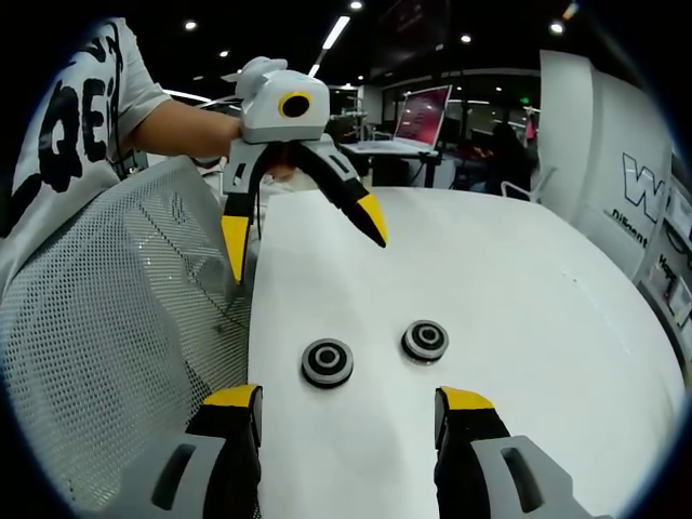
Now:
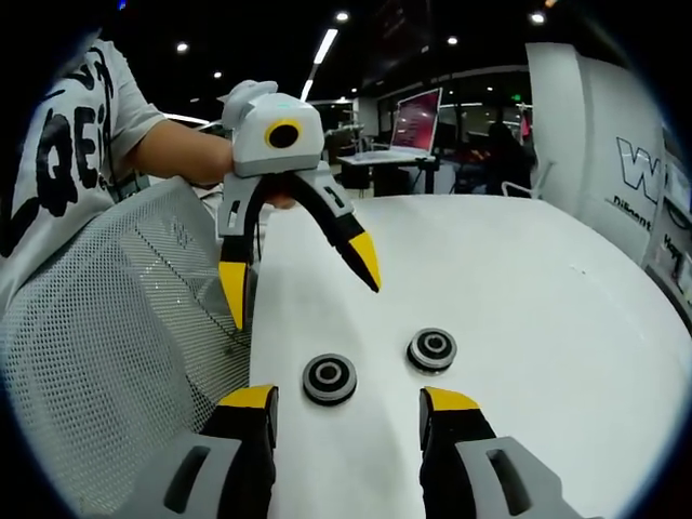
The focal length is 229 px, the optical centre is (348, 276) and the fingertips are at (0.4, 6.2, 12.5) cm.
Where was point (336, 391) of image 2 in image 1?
[334, 375]
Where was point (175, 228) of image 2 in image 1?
[177, 206]
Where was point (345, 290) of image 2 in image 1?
[345, 273]
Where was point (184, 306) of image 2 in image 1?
[183, 284]
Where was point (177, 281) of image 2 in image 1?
[177, 258]
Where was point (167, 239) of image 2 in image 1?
[168, 218]
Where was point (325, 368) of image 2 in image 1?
[324, 352]
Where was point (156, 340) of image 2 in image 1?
[154, 320]
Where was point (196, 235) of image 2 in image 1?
[197, 211]
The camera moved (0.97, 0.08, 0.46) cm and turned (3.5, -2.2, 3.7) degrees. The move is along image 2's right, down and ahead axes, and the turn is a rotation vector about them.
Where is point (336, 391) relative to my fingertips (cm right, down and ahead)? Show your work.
Same point in image 1: (334, 375)
Lens distortion: small
Without the rotation = (334, 375) rotated by (-3.5, 2.2, -3.7) degrees = (350, 392)
Disparity in x = 350 - 336 = 14 px
Pixels from centre = 350 - 348 = 2 px
Depth = (focal length * move right - pixels from centre * move ahead) / disparity = (229 * 0.97 - 2 * 0.46) / 14 = (222.13 - 0.92) / 14 = 221.21 / 14 = 15.8 cm
Right of the camera ~ -0.9 cm
Down from the camera ~ 8.7 cm
From the fingertips = (right, down, depth) - fingertips = (-0.9, 8.7, 15.8) - (0.4, 6.2, 12.5) = (-1.3, 2.5, 3.3) cm
Is that point where the fingertips would close? no
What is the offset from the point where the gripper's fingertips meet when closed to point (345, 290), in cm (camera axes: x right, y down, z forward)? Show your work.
Same point in image 1: (345, 273)
Lens distortion: small
Without the rotation = (345, 273) rotated by (-3.5, 2.2, -3.7) degrees = (354, 287)
Disparity in x = 354 - 345 = 9 px, too small to triangulate
Depth by eye ~ 27.8 cm
Right of the camera = (x - centre x) * depth / focal length = (345 - 348) * 27.8 / 229 = -0.4 cm
Down from the camera = (y - centre y) * depth / focal length = (290 - 276) * 27.8 / 229 = 1.7 cm
From the fingertips = (right, down, depth) - fingertips = (-0.4, 1.7, 27.8) - (0.4, 6.2, 12.5) = (-0.8, -4.5, 15.3) cm
Is that point where the fingertips would close? no
